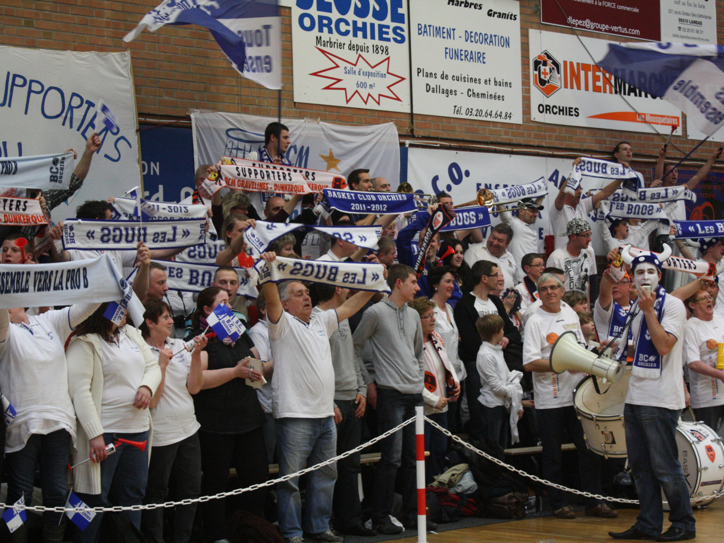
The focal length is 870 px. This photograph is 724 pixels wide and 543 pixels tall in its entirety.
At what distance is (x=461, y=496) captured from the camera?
26.0ft

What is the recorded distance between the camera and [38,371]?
573 cm

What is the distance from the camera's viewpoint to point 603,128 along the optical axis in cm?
1399

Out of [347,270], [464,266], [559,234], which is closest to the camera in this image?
[347,270]

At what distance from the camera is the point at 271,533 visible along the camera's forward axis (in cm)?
647

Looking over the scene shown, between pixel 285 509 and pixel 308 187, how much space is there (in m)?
3.73

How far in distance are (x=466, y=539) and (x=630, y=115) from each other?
9.29 m

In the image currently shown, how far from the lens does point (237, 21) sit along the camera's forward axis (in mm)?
9009

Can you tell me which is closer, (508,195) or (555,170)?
(508,195)

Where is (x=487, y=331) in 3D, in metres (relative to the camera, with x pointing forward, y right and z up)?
(8.59, 1.24, -0.60)

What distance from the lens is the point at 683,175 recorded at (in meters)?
14.4

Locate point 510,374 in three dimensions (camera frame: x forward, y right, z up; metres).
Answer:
(8.61, 1.47, -1.02)

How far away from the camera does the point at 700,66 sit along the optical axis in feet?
41.1

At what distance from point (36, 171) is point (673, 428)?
5894 mm

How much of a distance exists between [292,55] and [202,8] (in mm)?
2540

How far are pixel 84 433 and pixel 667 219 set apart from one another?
9.42 m

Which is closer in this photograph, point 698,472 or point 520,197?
point 698,472

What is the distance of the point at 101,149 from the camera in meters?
9.73

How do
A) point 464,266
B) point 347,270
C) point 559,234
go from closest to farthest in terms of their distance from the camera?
point 347,270
point 464,266
point 559,234

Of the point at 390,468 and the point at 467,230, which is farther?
the point at 467,230

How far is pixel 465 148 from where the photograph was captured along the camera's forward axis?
1261 centimetres

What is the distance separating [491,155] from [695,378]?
4.85m

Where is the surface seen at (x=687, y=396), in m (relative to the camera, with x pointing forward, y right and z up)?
(8.61, 3.22, -1.24)
